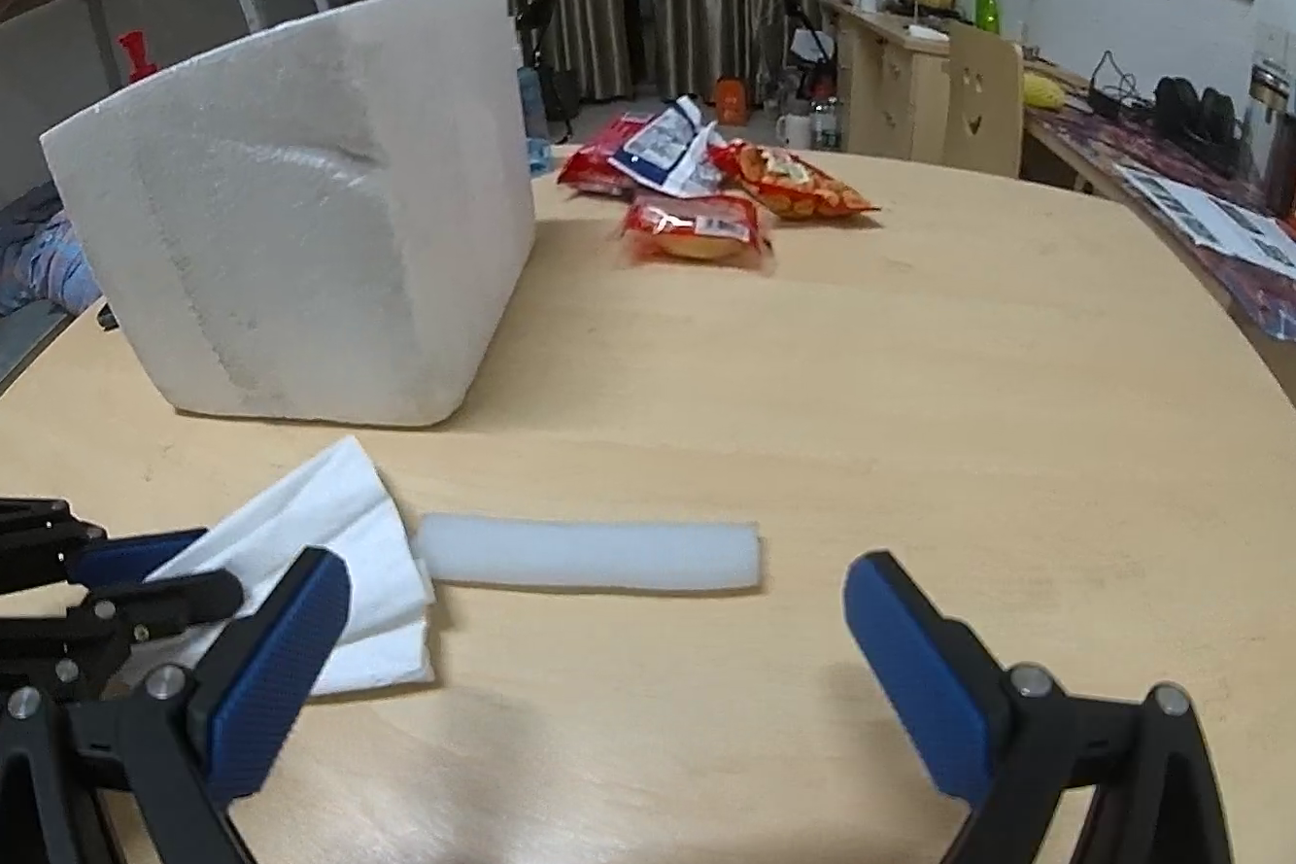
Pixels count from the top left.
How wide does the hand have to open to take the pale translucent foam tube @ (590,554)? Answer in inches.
approximately 0.9 inches
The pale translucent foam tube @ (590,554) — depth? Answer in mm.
approximately 172 millimeters
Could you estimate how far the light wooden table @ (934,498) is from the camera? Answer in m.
approximately 0.182 meters
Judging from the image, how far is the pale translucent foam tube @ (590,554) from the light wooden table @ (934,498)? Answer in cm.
approximately 12.1 centimeters
